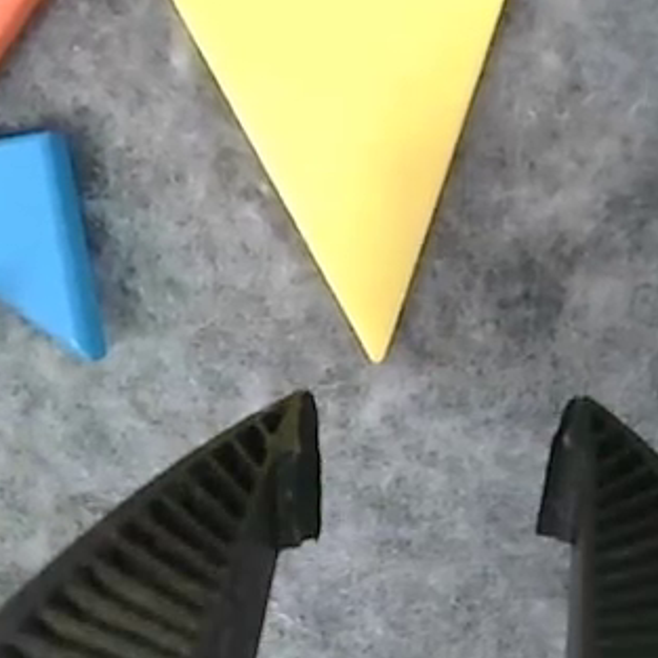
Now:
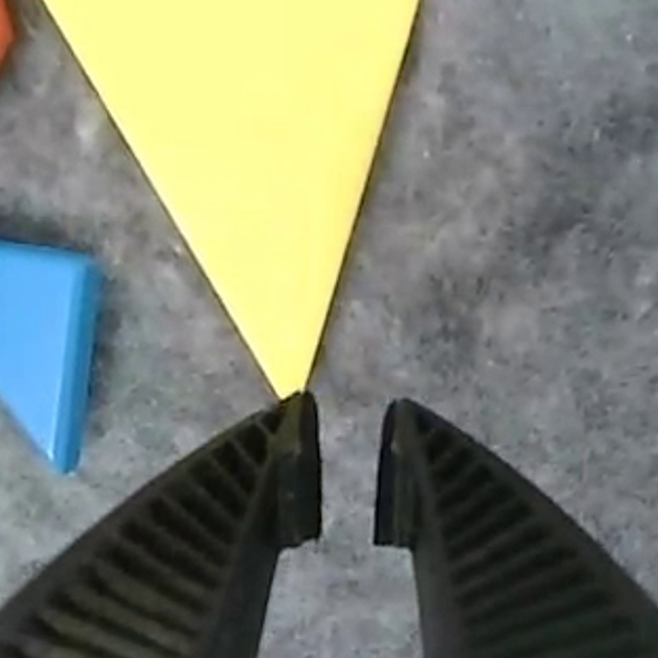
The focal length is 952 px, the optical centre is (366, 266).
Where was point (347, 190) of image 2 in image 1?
[448, 144]
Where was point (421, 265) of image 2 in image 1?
[511, 228]
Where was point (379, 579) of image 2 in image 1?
[432, 540]
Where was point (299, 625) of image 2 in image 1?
[345, 579]
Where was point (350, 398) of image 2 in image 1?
[425, 357]
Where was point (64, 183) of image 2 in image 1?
[153, 110]
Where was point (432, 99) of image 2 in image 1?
[545, 59]
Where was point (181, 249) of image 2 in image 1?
[267, 189]
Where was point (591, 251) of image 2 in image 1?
out of view
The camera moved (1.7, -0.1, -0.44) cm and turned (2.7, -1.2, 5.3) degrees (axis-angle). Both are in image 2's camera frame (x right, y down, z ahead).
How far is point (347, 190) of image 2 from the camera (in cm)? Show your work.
Same point in image 1: (448, 144)
Lens distortion: small
Corrected for the turn = (448, 144) rotated by (-2.7, 1.2, -5.3) degrees = (458, 181)
Shift in x = 458 - 347 = 111 px
Pixels from centre = 458 - 366 = 92 px
Depth = (focal length * move right - pixels from centre * move ahead) / shift = (952 * 1.7 - 92 * (-0.44)) / 111 = (1618.4 - (-40.48)) / 111 = 1658.88 / 111 = 14.9 cm
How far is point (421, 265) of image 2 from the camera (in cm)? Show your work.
Same point in image 1: (511, 228)
Lens distortion: small
Corrected for the turn = (511, 228) rotated by (-2.7, 1.2, -5.3) degrees = (529, 259)
Shift in x = 529 - 421 = 108 px
Pixels from centre = 529 - 366 = 163 px
Depth = (focal length * move right - pixels from centre * move ahead) / shift = (952 * 1.7 - 163 * (-0.44)) / 108 = (1618.4 - (-71.72)) / 108 = 1690.12 / 108 = 15.6 cm
